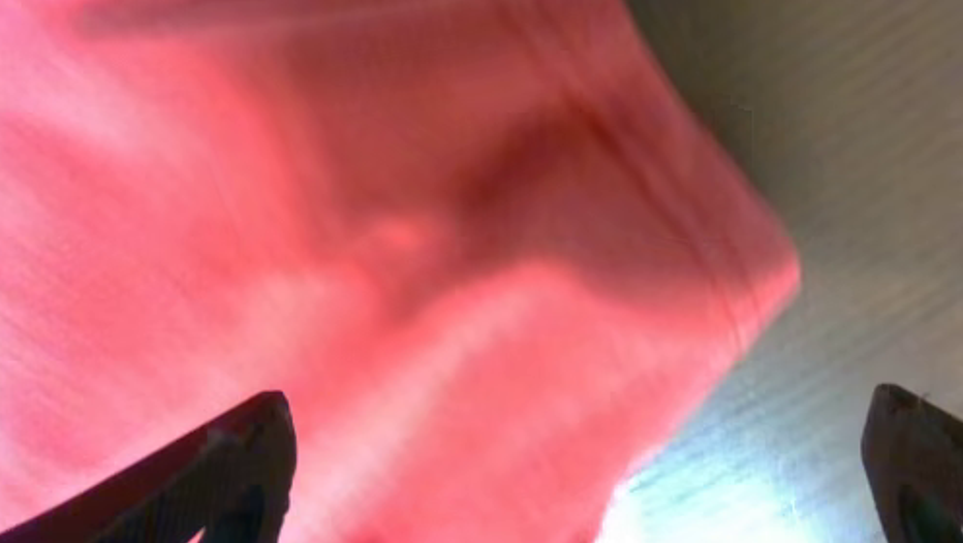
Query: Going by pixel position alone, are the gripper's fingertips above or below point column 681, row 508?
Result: above
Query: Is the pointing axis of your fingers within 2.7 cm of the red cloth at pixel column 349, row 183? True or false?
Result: false
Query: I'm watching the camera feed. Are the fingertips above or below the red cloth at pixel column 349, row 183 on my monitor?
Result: below
